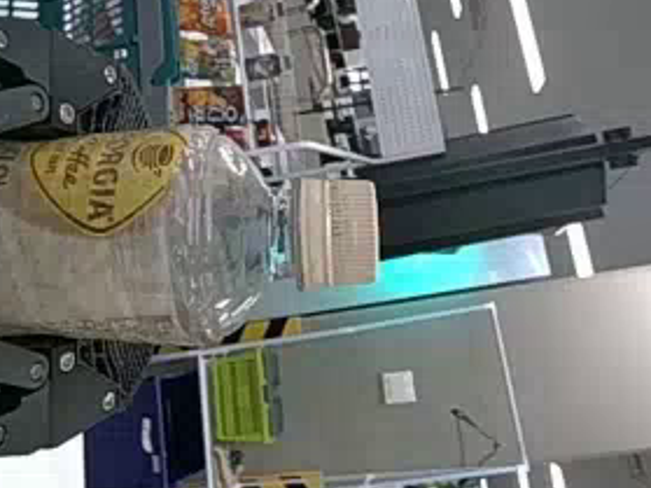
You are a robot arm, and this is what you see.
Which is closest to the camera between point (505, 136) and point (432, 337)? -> point (505, 136)
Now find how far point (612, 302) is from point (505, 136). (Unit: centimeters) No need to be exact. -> approx. 96 cm
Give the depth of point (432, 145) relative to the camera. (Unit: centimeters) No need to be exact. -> approx. 154 cm
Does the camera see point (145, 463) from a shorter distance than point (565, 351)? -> yes
